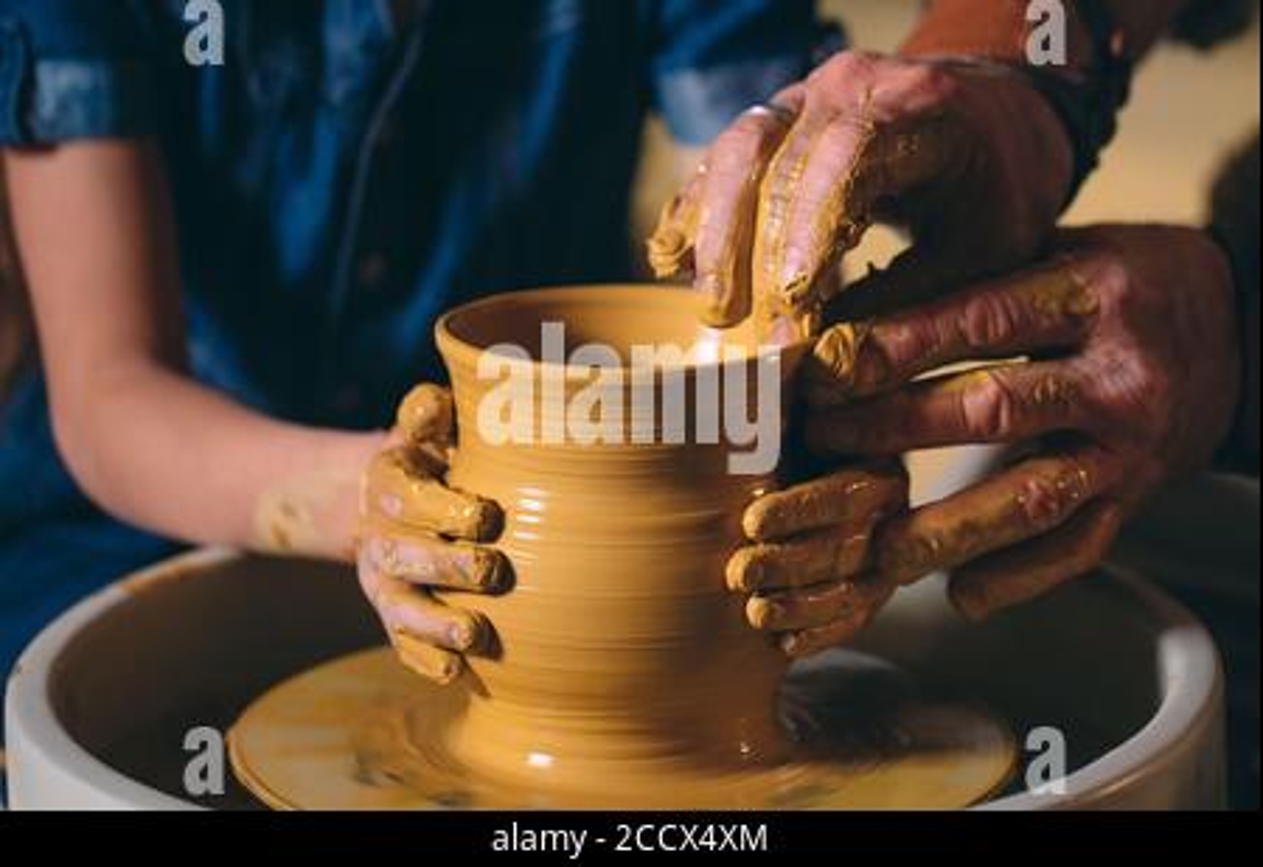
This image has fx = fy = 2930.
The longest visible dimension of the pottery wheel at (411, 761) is 30 cm.
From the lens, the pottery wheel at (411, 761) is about 110 cm away.
